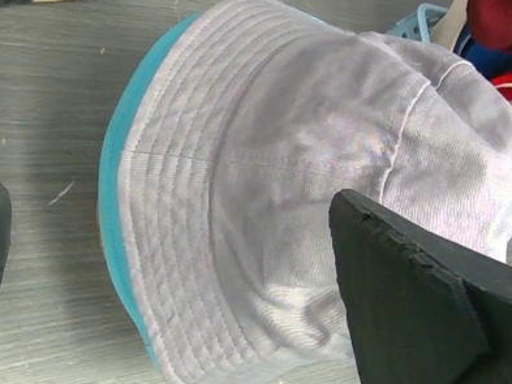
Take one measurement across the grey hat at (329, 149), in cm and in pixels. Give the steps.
Real size: about 21.4 cm
Opposite edges: (116, 285), (466, 63)
Apparent size = sqrt((466 - 116)^2 + (285 - 63)^2) = 414 px
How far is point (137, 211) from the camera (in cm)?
27.8
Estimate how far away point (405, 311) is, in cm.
9.9
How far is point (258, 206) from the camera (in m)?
0.247
